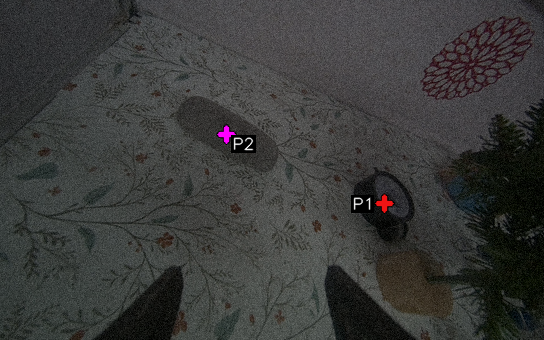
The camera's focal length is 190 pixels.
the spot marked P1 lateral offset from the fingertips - Right: 0.20 meters
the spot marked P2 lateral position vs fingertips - Left: 0.05 meters
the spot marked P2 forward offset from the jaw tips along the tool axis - 0.20 meters
